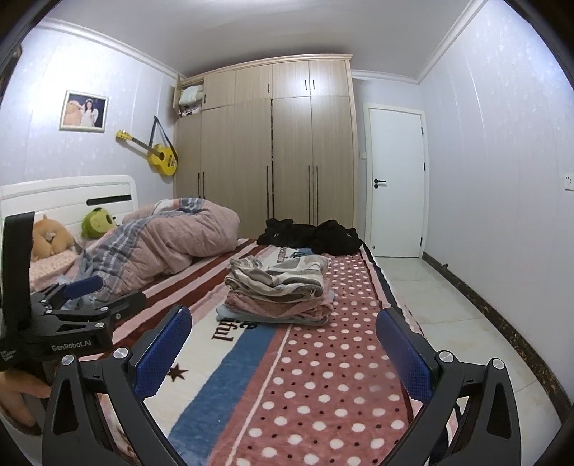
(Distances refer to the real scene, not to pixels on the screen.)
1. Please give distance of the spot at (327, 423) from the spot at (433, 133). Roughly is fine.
It comes to 3.0 meters.
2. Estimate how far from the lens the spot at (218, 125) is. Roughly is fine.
Looks like 2.2 meters.
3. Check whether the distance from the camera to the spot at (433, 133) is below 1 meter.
No.
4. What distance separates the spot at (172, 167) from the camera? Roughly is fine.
It's about 2.3 meters away.
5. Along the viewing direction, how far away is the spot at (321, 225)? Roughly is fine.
The depth is 1.2 meters.
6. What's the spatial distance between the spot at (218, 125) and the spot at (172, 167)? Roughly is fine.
It's about 0.8 meters.
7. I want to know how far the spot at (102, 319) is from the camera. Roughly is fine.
Its depth is about 0.1 meters.
